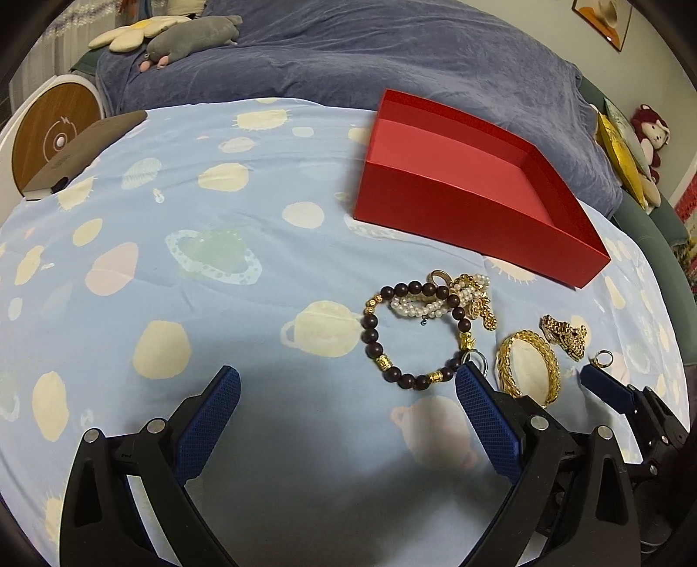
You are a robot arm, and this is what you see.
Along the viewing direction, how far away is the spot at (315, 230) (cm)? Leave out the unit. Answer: 17.8
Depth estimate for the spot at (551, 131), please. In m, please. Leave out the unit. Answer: 0.680
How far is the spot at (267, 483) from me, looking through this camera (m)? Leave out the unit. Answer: 0.091
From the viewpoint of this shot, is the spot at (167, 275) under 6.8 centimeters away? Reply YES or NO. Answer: NO
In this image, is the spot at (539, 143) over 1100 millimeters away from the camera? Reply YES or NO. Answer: NO
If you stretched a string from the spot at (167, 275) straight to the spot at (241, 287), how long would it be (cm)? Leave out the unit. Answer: 5.1
